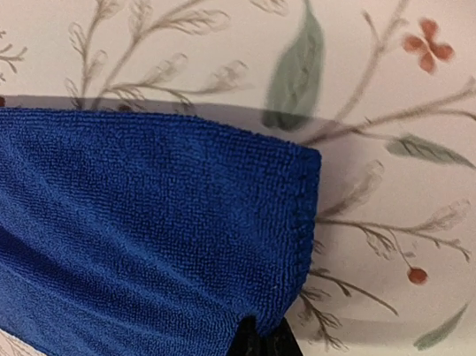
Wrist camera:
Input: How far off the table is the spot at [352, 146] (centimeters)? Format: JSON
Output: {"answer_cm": 0.0}
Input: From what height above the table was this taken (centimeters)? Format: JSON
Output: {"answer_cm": 7.6}
